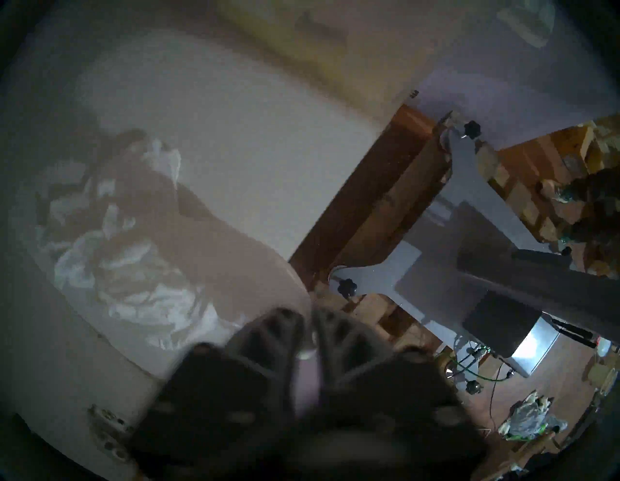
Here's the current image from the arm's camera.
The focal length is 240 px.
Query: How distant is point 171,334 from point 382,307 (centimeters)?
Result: 80 centimeters
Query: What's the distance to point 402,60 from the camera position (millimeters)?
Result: 155 millimeters
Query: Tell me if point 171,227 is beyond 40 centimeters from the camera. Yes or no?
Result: No
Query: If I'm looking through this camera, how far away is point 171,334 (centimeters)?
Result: 21 centimeters
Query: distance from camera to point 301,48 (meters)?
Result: 0.19 meters
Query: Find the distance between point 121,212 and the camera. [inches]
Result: 8 inches
